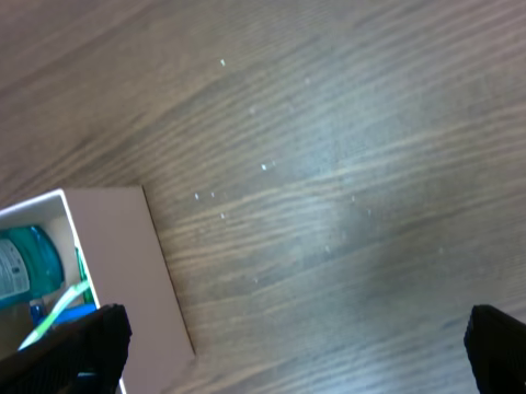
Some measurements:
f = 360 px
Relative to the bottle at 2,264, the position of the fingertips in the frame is lower.
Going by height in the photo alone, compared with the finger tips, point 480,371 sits lower.
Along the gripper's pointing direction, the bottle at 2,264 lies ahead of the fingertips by 20.2 centimetres.
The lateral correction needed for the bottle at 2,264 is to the left.
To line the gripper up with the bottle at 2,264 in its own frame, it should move 27.6 centimetres to the left and 12.6 centimetres down.
